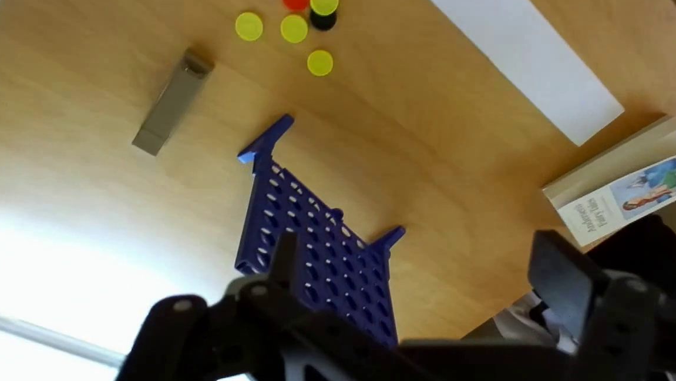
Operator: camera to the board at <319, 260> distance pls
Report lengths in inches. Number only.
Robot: 20.1
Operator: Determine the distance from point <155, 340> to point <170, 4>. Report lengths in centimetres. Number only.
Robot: 49.4
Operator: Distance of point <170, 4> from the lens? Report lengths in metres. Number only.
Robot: 0.495
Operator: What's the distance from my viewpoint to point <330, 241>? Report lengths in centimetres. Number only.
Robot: 56.1
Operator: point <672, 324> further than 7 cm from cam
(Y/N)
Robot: Y
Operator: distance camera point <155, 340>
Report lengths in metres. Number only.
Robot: 0.095
